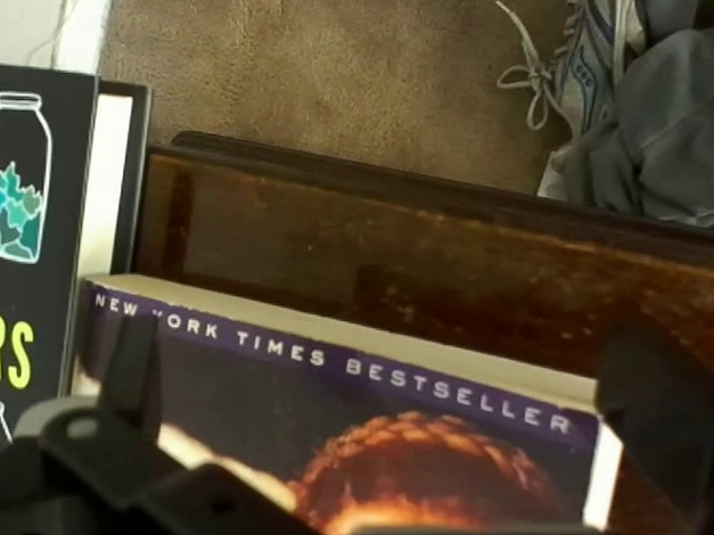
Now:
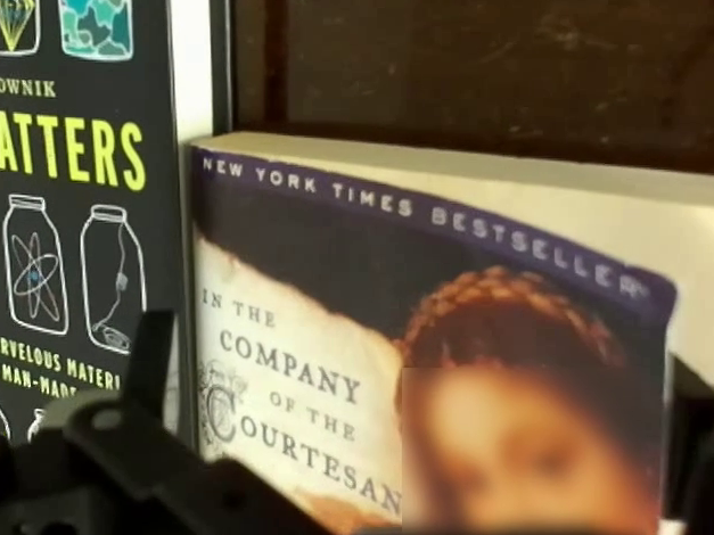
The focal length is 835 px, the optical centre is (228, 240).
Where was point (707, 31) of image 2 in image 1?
[517, 325]
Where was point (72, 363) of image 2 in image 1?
out of view
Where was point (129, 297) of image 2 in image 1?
out of view
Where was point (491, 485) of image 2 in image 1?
out of view
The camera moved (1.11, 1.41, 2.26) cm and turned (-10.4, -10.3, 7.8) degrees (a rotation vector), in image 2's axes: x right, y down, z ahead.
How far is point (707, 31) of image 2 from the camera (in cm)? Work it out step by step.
In image 1: (517, 325)
Lens distortion: small
Without the rotation = (517, 325) rotated by (10.4, 10.3, -7.8) degrees = (698, 119)
Disparity in y = 119 - 31 = 88 px
Pixels from centre = 119 - 240 = -121 px
Depth = (focal length * move down - pixels from centre * move ahead) / disparity = (835 * 1.41 - (-121) * 2.26) / 88 = (1177.35 - (-273.46)) / 88 = 1450.81 / 88 = 16.5 cm
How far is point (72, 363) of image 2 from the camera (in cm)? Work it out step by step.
In image 1: out of view, so can't triangulate
Depth by eye ≈ 26.0 cm
